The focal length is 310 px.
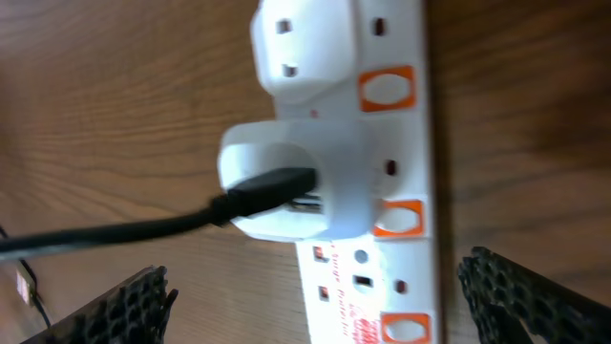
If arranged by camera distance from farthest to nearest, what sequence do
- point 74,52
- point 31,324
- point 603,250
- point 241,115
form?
1. point 31,324
2. point 74,52
3. point 241,115
4. point 603,250

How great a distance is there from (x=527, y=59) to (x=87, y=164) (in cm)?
35.8

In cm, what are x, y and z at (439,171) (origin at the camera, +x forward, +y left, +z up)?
(14.1, -6.3, 0.0)

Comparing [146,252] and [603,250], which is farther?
[146,252]

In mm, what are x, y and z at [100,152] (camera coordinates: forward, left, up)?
(288, 189, 17)

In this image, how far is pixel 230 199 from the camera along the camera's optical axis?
80mm

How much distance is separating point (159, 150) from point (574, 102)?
248 millimetres

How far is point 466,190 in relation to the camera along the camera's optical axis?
0.453ft

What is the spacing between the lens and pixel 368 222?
0.109 m

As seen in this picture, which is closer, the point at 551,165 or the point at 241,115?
the point at 551,165

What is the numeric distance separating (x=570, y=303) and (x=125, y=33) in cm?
28.3

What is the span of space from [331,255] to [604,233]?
108 millimetres

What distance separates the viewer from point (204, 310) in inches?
10.34

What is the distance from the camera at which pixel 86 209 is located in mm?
332

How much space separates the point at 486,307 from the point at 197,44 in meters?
0.201

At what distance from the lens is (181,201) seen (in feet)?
0.797

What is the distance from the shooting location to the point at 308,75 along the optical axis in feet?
0.423

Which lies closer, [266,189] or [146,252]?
[266,189]

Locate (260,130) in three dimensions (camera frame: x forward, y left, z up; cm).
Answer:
(11.7, 1.6, 1.5)

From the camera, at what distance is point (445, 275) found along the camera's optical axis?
0.152m

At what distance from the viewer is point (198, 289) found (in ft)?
0.854

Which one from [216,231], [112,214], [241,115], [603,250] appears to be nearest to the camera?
[603,250]

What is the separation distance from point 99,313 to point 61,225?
0.397m
